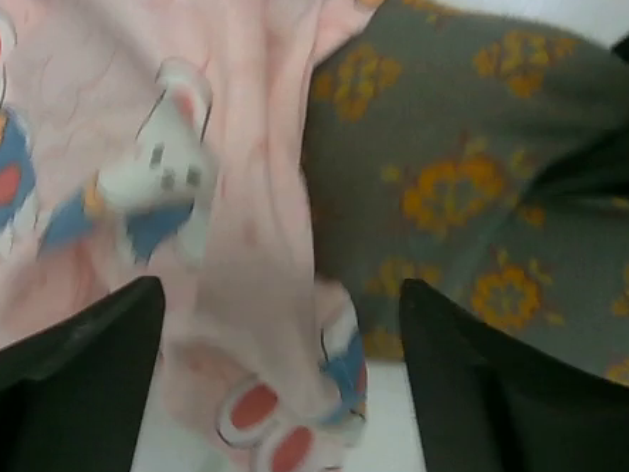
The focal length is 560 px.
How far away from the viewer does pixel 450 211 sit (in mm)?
143

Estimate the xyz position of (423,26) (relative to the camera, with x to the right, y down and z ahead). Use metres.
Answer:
(0.029, -0.056, 0.147)

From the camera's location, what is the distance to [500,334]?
0.333 ft

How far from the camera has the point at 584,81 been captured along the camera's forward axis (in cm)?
12.8

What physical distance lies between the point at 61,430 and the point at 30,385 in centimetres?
1.3

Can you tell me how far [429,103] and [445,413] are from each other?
0.248 feet

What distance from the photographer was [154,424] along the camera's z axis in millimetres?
337

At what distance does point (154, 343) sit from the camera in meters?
0.141

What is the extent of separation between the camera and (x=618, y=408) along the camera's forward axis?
47mm

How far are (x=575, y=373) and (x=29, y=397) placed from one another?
8.0cm

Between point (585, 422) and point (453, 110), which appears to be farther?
point (453, 110)

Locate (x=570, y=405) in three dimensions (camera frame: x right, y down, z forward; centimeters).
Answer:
(2.8, 1.9, 6.1)

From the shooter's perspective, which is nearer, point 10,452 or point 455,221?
point 10,452

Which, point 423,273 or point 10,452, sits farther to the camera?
point 423,273

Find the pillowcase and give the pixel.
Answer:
(125, 93)

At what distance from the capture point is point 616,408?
0.155 ft

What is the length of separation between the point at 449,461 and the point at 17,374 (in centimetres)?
7.4

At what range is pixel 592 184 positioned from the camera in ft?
0.442

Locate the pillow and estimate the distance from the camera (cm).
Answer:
(483,192), 14.0 cm
